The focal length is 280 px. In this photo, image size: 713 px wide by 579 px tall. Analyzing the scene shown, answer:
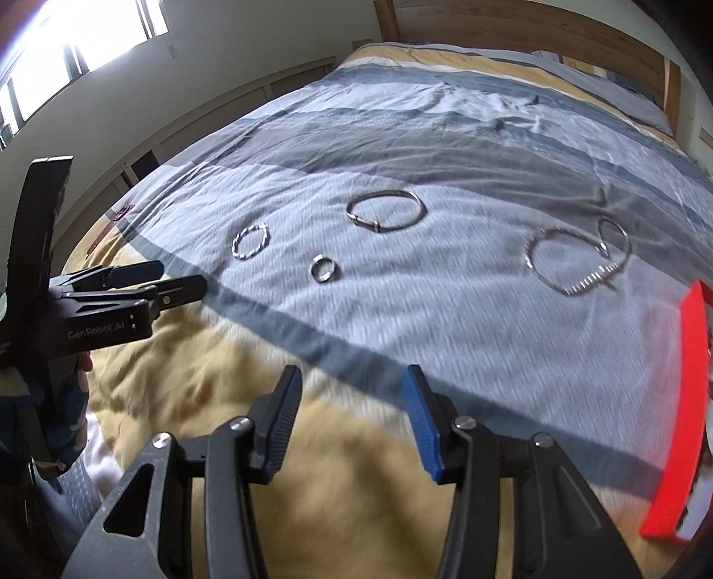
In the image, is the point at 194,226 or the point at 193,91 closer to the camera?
the point at 194,226

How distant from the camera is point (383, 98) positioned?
1.639 feet

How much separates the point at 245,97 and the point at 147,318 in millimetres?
1619

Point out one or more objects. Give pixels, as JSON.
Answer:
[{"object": "red tray", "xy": [682, 414]}, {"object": "chain bracelet", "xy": [575, 258]}]

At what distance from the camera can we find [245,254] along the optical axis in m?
0.237

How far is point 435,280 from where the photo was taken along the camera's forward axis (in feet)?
0.580

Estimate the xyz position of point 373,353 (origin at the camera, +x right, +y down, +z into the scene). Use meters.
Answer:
(0.012, 0.031, 0.155)

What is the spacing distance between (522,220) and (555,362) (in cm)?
13.1

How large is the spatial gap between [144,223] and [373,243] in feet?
1.303

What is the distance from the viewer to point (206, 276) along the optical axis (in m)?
0.228

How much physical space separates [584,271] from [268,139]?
0.523 meters

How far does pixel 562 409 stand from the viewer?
0.108m

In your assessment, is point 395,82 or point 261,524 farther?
point 395,82

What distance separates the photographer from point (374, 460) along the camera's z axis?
0.118m

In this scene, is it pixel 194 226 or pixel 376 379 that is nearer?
pixel 376 379

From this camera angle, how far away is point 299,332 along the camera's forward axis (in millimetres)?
175

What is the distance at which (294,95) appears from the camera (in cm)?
72.1

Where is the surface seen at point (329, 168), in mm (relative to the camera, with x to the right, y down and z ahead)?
(-29, -160, 305)
